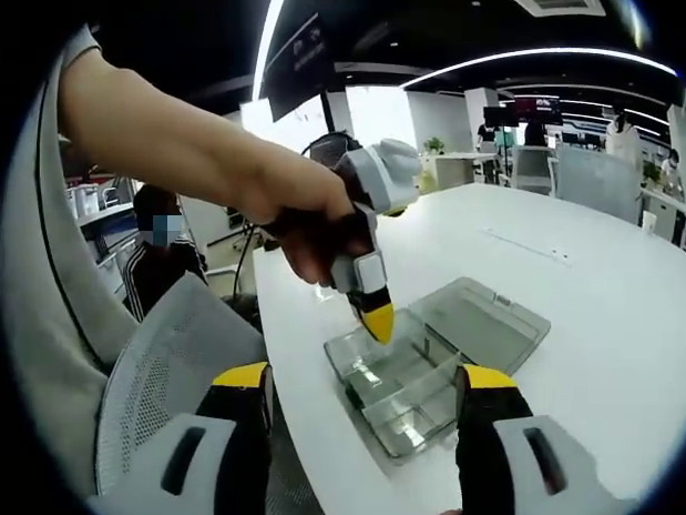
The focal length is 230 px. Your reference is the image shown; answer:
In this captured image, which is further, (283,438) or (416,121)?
(416,121)

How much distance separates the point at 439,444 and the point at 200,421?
0.692 feet

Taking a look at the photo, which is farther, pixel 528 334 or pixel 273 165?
pixel 528 334

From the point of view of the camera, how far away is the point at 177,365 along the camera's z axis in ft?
0.665

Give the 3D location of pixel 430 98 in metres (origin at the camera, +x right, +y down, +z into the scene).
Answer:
(1.995, -3.799, 4.310)

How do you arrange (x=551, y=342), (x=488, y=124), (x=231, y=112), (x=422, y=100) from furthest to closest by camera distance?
(x=422, y=100)
(x=231, y=112)
(x=488, y=124)
(x=551, y=342)

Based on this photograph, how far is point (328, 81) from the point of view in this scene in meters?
0.652

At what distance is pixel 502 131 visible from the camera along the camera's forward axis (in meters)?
2.665

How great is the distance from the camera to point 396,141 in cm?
19.7

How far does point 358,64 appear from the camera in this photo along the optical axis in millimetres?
3160

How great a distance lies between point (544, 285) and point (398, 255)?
1.079 ft

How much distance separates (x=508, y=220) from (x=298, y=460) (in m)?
0.766

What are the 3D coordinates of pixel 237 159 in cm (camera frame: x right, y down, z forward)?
(-8.2, -7.5, 15.6)

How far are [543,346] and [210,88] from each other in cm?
425.6

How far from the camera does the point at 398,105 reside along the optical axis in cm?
429.4

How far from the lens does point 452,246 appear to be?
509 mm

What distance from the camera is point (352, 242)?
0.191 meters

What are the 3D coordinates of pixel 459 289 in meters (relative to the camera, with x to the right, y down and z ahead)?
(0.172, 0.046, 0.315)

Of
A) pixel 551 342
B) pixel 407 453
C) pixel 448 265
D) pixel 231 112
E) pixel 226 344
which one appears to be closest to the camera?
pixel 407 453

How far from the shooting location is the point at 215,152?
14.8 cm

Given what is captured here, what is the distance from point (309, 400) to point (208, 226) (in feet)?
14.407

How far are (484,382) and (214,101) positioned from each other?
15.528 feet

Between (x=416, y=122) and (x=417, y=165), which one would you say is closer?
(x=417, y=165)
